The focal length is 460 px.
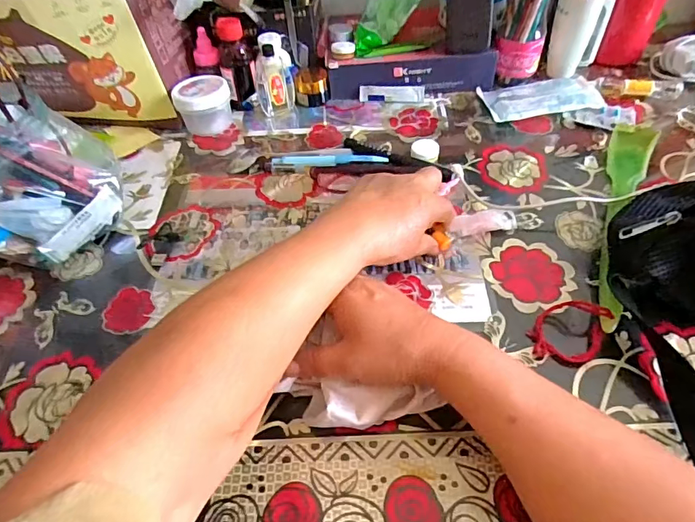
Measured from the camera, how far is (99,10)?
1.541 feet

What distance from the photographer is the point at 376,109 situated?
587 millimetres

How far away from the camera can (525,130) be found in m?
0.541

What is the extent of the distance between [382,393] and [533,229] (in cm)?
23.2

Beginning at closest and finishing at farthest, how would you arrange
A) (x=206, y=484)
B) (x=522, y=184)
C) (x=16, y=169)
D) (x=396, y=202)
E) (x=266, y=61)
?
(x=206, y=484), (x=396, y=202), (x=16, y=169), (x=522, y=184), (x=266, y=61)

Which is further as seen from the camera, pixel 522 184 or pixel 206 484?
pixel 522 184

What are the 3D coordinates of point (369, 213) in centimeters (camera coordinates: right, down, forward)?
(1.7, -3.6, 34.4)

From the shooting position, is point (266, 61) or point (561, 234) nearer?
point (561, 234)

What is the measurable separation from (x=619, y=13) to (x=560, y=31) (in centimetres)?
8.7

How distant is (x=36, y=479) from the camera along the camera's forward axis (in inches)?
6.95

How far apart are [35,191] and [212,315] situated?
0.909 ft

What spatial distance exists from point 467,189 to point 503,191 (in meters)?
0.037

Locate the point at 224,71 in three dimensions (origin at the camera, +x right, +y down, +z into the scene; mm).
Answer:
(-153, -235, 567)

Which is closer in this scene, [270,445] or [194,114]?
[270,445]

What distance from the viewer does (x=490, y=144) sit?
1.731 feet

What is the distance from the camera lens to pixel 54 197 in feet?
1.364

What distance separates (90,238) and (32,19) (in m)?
0.230

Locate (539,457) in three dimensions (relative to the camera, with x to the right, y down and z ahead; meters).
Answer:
(0.107, 0.110, 0.255)

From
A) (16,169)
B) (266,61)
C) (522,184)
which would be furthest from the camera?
(266,61)

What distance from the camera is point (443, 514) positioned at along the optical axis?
289 mm

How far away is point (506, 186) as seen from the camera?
48.2 cm

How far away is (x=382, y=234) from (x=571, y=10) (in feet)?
1.374

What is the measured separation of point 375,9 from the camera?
574mm
